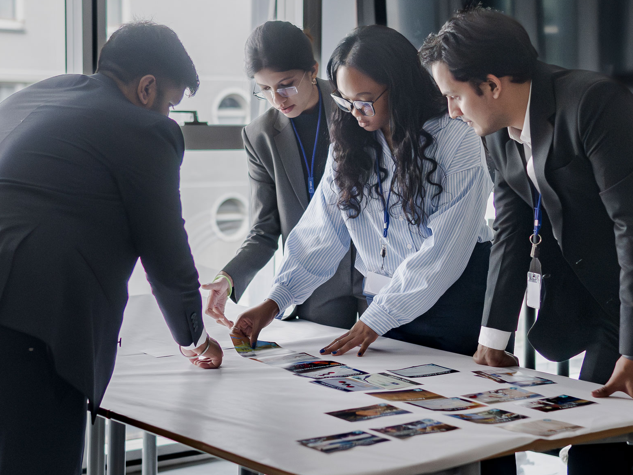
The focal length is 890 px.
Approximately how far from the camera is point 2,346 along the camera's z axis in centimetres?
149

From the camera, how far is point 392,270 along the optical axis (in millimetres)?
2222

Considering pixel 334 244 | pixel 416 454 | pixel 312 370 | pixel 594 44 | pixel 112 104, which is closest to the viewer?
pixel 416 454

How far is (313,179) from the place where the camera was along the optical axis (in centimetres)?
255

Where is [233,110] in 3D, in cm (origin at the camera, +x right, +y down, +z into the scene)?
(-34, -53, 379)

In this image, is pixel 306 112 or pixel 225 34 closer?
pixel 306 112

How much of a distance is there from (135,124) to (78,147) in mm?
108

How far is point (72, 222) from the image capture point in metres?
1.54

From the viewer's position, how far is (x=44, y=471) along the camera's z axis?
154cm

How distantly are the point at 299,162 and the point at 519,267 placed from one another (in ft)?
2.72

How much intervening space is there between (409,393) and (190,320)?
0.45 metres

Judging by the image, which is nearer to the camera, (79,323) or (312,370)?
(79,323)

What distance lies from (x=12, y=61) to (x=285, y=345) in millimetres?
1728

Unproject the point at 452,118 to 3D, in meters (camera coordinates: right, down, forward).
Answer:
(0.31, -0.27, 2.00)

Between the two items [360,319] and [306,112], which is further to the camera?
[306,112]

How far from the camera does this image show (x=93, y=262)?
1566mm

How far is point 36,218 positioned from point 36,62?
2.02 meters

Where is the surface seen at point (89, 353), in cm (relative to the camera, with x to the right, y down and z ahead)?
(-39, 20, 155)

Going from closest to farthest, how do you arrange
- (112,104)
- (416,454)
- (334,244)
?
(416,454) → (112,104) → (334,244)

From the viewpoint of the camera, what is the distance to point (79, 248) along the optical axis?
1541 millimetres

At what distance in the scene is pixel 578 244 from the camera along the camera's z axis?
182 cm

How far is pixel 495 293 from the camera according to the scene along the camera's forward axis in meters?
1.95

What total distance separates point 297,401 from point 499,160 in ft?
2.29
